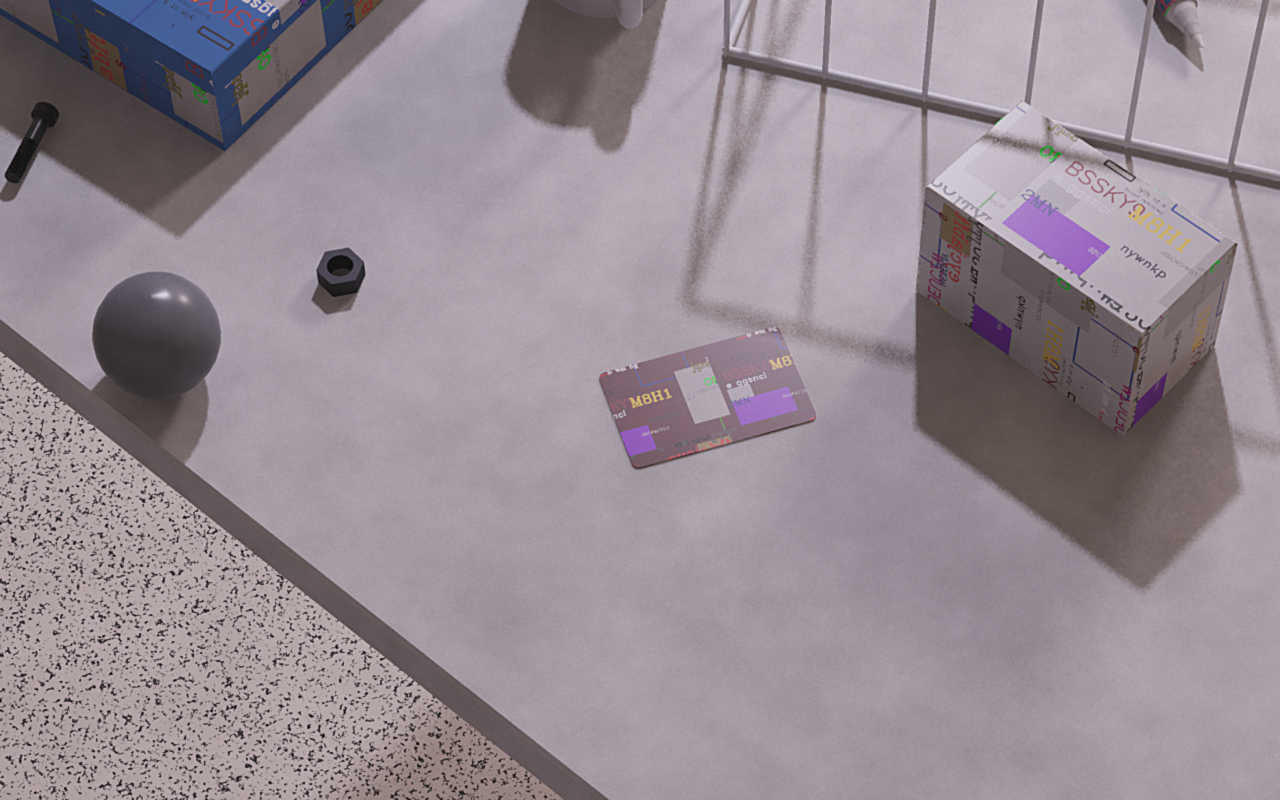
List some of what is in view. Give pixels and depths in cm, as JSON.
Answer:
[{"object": "bolt", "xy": [31, 140], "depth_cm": 155.1}, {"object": "card", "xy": [706, 397], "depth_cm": 147.2}]

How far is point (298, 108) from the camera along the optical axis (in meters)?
1.572

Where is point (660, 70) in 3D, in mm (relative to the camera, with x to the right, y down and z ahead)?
(10, -158, 1583)

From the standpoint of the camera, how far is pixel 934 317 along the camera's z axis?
4.911 ft

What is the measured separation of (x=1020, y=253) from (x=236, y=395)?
35.5 cm

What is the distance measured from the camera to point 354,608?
141.7 centimetres

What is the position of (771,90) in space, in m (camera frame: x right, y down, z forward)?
(0.063, -0.148, 1.575)

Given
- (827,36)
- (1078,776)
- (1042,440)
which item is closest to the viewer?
(1078,776)

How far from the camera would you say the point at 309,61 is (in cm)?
158.0

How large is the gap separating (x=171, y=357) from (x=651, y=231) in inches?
9.29

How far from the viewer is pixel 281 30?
1.543m

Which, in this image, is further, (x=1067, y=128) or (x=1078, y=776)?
(x=1067, y=128)

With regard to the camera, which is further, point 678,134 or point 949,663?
point 678,134

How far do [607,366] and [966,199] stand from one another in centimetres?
17.9

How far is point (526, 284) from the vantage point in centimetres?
151.0

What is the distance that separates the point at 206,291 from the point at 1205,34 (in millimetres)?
495

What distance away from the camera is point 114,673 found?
246.2 centimetres

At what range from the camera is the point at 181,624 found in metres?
2.486
